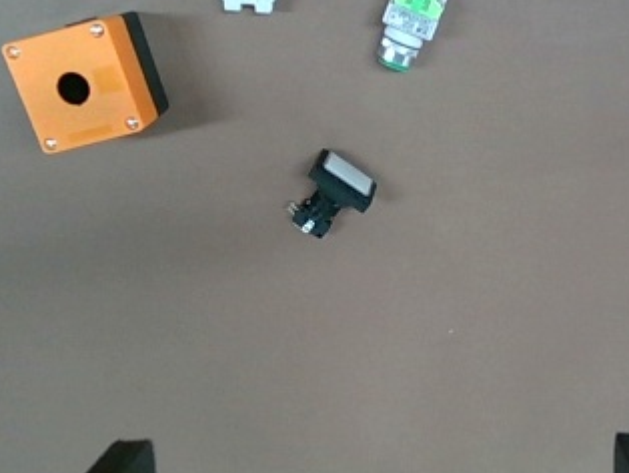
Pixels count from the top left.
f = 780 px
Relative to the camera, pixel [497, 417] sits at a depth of 26.5 in.
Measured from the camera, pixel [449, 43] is 21.9 in away.
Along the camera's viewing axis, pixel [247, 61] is 22.8 in out.
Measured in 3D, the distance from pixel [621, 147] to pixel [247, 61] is 11.5 in.
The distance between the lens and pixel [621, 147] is 22.5 in.
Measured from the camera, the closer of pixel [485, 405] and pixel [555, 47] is pixel [555, 47].
